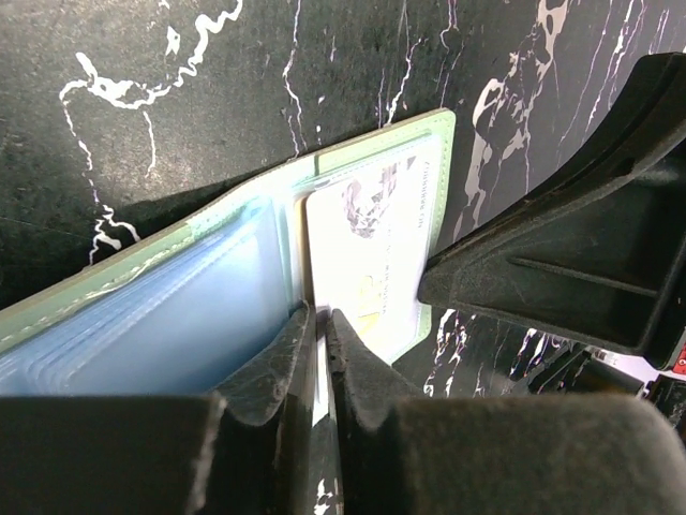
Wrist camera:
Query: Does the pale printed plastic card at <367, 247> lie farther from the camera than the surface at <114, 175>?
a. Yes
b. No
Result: a
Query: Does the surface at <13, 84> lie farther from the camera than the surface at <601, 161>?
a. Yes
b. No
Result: b
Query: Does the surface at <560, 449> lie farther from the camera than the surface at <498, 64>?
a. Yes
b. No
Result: b
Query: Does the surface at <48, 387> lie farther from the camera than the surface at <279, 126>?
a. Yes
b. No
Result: b
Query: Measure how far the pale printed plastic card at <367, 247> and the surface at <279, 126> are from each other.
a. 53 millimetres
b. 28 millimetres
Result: a
